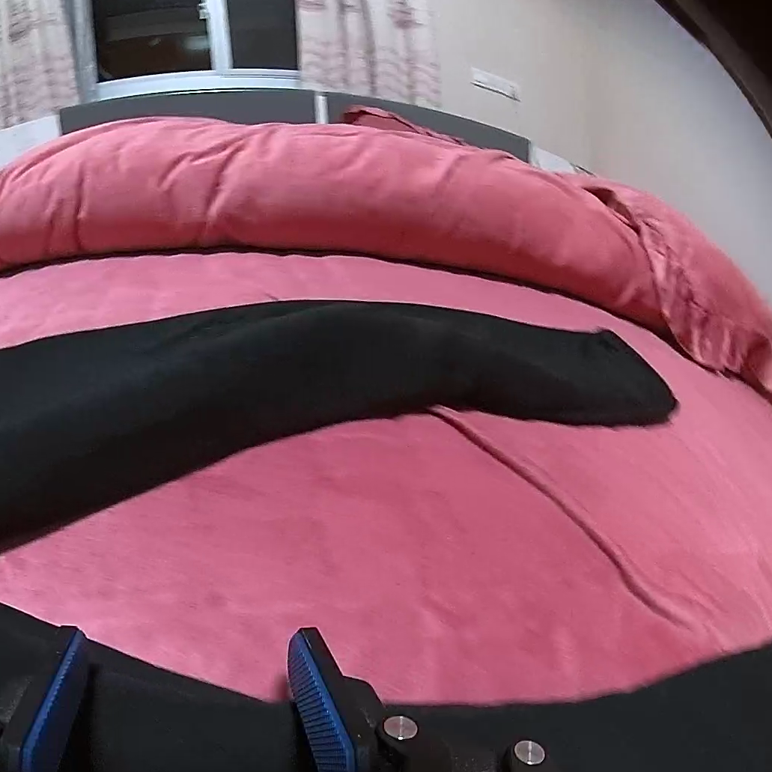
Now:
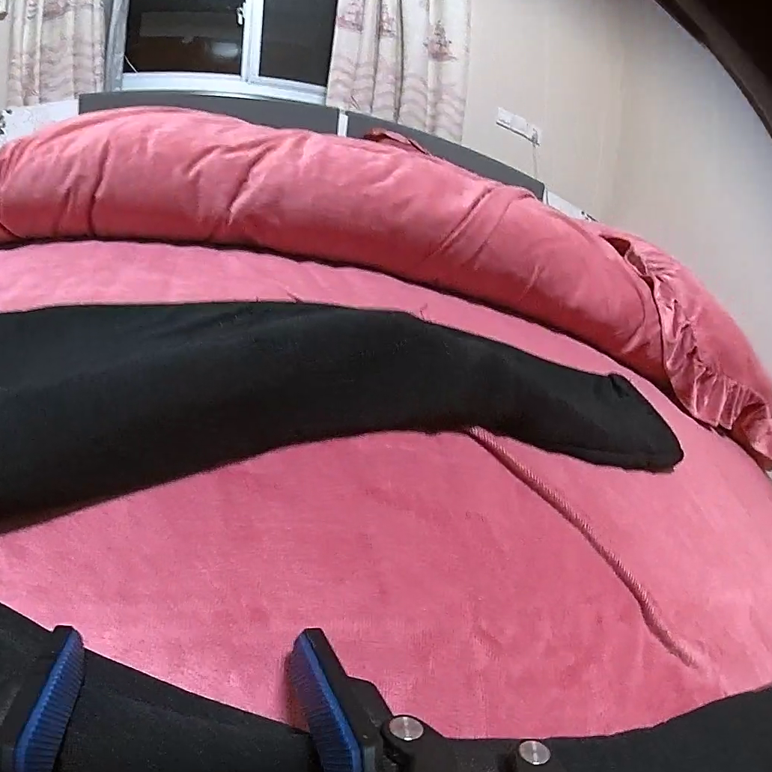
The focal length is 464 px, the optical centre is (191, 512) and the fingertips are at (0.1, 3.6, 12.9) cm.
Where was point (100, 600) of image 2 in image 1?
[85, 598]
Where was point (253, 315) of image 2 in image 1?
[223, 324]
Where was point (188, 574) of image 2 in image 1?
[157, 569]
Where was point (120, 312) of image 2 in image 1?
[104, 335]
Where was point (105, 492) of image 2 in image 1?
[92, 505]
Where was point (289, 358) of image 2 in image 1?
[255, 362]
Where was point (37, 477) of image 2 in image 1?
[30, 501]
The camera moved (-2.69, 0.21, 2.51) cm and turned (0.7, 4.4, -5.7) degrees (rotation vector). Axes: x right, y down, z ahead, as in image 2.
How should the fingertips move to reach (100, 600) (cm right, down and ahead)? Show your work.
In image 1: (85, 598)
Lens distortion: small
With the camera's turn undone = (85, 598) rotated by (-0.7, -4.4, 5.7) degrees = (38, 593)
Shift in x = 38 - 100 = -62 px
Pixels from centre = 38 - 191 = -153 px
Depth = (focal length * move right - pixels from centre * move ahead) / shift = (464 * (-2.69) - (-153) * 2.51) / (-62) = (-1248.16 - (-384.03)) / (-62) = -864.13 / (-62) = 13.9 cm
Right of the camera = (x - centre x) * depth / focal length = (100 - 191) * 13.9 / 464 = -2.7 cm
Down from the camera = (y - centre y) * depth / focal length = (600 - 512) * 13.9 / 464 = 2.6 cm
Offset = (right, down, depth) - fingertips = (-2.7, 2.6, 13.9) - (0.1, 3.6, 12.9) = (-2.8, -1.0, 1.0) cm
Between the fingers? maybe
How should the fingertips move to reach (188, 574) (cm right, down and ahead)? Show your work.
In image 1: (157, 569)
Lens distortion: small
With the camera's turn undone = (157, 569) rotated by (-0.7, -4.4, 5.7) degrees = (115, 570)
Shift in x = 115 - 188 = -73 px
Pixels from centre = 115 - 191 = -76 px
Depth = (focal length * move right - pixels from centre * move ahead) / shift = (464 * (-2.69) - (-76) * 2.51) / (-73) = (-1248.16 - (-190.76)) / (-73) = -1057.4 / (-73) = 14.5 cm
Right of the camera = (x - centre x) * depth / focal length = (188 - 191) * 14.5 / 464 = -0.1 cm
Down from the camera = (y - centre y) * depth / focal length = (574 - 512) * 14.5 / 464 = 1.9 cm
Offset = (right, down, depth) - fingertips = (-0.1, 1.9, 14.5) - (0.1, 3.6, 12.9) = (-0.2, -1.7, 1.6) cm
Between the fingers? no
